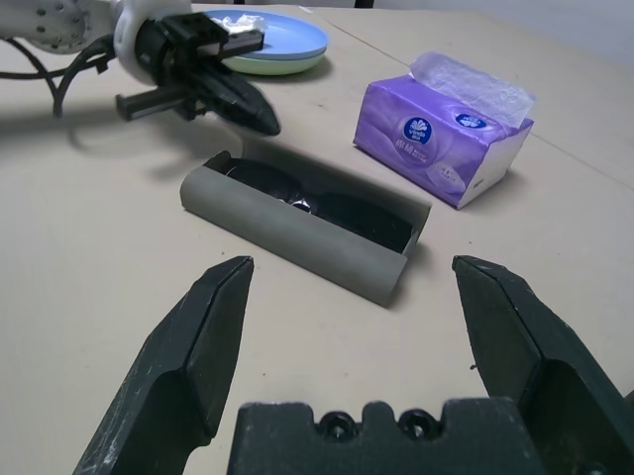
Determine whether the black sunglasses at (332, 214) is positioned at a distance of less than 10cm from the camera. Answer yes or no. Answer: no
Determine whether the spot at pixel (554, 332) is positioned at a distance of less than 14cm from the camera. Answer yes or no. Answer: yes
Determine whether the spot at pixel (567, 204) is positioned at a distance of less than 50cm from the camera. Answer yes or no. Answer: yes
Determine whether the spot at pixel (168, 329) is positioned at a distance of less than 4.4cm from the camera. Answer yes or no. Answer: no
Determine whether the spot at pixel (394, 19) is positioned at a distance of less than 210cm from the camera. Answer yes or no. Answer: yes
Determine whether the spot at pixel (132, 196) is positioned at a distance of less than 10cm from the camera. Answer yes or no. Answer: no
